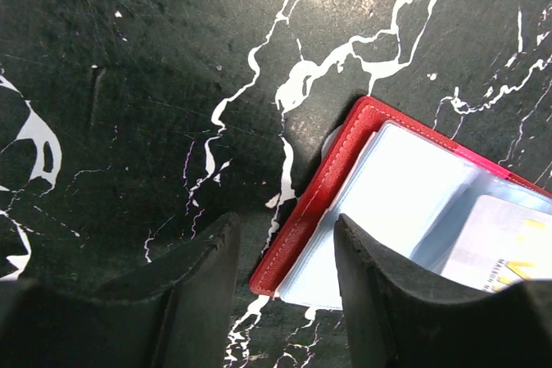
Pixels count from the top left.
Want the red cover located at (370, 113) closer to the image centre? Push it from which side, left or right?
Right.
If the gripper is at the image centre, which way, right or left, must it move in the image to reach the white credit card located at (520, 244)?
Right.
